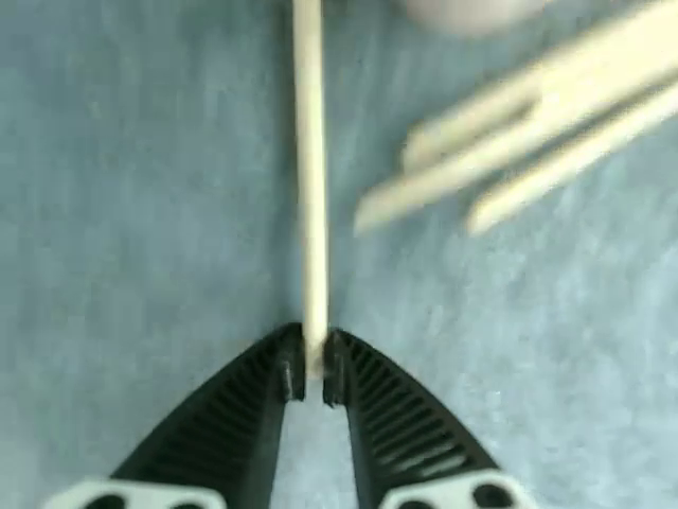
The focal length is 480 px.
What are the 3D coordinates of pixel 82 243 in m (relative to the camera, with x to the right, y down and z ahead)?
(-0.064, -0.003, 0.114)

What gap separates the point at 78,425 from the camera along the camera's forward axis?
129 mm

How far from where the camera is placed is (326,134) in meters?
0.114

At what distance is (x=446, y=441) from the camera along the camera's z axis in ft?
0.288

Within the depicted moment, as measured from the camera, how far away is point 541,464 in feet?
0.478

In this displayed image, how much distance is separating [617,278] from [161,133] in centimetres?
12.4

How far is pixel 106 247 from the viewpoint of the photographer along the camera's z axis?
11.5 centimetres

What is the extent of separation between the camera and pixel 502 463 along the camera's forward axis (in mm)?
144

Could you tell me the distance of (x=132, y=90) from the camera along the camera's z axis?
108 mm

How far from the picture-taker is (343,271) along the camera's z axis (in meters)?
0.124

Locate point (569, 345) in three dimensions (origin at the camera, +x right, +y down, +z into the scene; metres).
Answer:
(0.062, 0.026, 0.137)

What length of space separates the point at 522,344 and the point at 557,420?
1.11 inches

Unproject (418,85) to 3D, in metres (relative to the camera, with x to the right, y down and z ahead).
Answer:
(0.016, -0.040, 0.114)

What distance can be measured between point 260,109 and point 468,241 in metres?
0.062

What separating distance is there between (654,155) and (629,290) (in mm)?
37

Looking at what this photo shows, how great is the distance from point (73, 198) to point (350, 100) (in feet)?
0.224

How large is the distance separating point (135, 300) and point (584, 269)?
118 mm

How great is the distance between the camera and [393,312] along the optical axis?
0.128 meters
